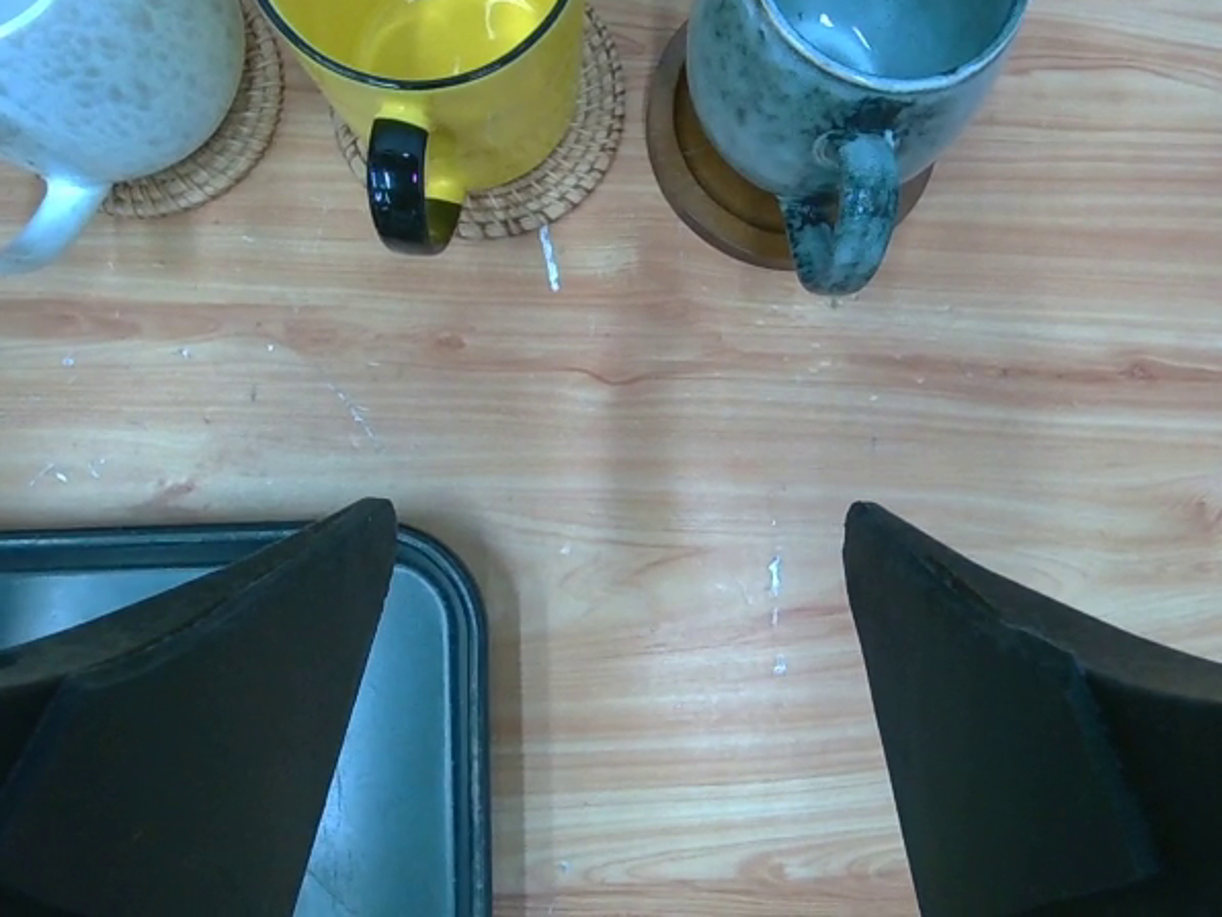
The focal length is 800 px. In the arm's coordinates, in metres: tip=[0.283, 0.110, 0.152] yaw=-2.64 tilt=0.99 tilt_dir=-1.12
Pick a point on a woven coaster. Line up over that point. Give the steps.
Woven coaster: at (536, 200)
Where the gripper would land: (600, 521)
Offset right in the picture ≈ -0.024 m
Offset up in the picture ≈ 0.116 m
Picture right, in the arm's axes = (cos(yaw), sin(yaw)) = (cos(-2.64), sin(-2.64)) = (-0.877, -0.481)
Picture up, in the arm's axes = (-sin(yaw), cos(yaw)) = (0.481, -0.877)
Move = offset right * picture right + offset up * picture up = -0.024 * (-0.877, -0.481) + 0.116 * (0.481, -0.877) = (0.077, -0.090) m
New position = tip + move = (0.283, 0.110) + (0.077, -0.090) = (0.360, 0.020) m
Distance to move = sqrt(0.077^2 + (-0.090)^2) = 0.118 m
Lined up to begin with (within 0.02 m)? 0.118 >= 0.02, so no
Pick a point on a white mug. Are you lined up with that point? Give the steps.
White mug: at (119, 23)
Where the gripper would land: (600, 521)
Offset right in the picture ≈ -0.130 m
Offset up in the picture ≈ 0.129 m
Picture right, in the arm's axes = (cos(yaw), sin(yaw)) = (cos(-2.64), sin(-2.64)) = (-0.877, -0.481)
Picture up, in the arm's axes = (-sin(yaw), cos(yaw)) = (0.481, -0.877)
Move = offset right * picture right + offset up * picture up = -0.130 * (-0.877, -0.481) + 0.129 * (0.481, -0.877) = (0.176, -0.051) m
New position = tip + move = (0.283, 0.110) + (0.176, -0.051) = (0.459, 0.059) m
Distance to move = sqrt(0.176^2 + (-0.051)^2) = 0.183 m
Lined up (within 0.02 m)? 0.183 >= 0.02, so no
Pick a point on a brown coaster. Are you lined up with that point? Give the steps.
Brown coaster: at (726, 210)
Where the gripper would land: (600, 521)
Offset right in the picture ≈ 0.045 m
Offset up in the picture ≈ 0.112 m
Picture right, in the arm's axes = (cos(yaw), sin(yaw)) = (cos(-2.64), sin(-2.64)) = (-0.877, -0.481)
Picture up, in the arm's axes = (-sin(yaw), cos(yaw)) = (0.481, -0.877)
Move = offset right * picture right + offset up * picture up = 0.045 * (-0.877, -0.481) + 0.112 * (0.481, -0.877) = (0.014, -0.120) m
New position = tip + move = (0.283, 0.110) + (0.014, -0.120) = (0.297, -0.010) m
Distance to move = sqrt(0.014^2 + (-0.120)^2) = 0.121 m
Lined up (within 0.02 m)? 0.121 >= 0.02, so no
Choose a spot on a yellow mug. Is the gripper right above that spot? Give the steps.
Yellow mug: at (439, 40)
Where the gripper would land: (600, 521)
Offset right in the picture ≈ -0.060 m
Offset up in the picture ≈ 0.171 m
Picture right, in the arm's axes = (cos(yaw), sin(yaw)) = (cos(-2.64), sin(-2.64)) = (-0.877, -0.481)
Picture up, in the arm's axes = (-sin(yaw), cos(yaw)) = (0.481, -0.877)
Move = offset right * picture right + offset up * picture up = -0.060 * (-0.877, -0.481) + 0.171 * (0.481, -0.877) = (0.135, -0.121) m
New position = tip + move = (0.283, 0.110) + (0.135, -0.121) = (0.418, -0.011) m
Distance to move = sqrt(0.135^2 + (-0.121)^2) = 0.181 m
Lined up (within 0.02 m)? 0.181 >= 0.02, so no
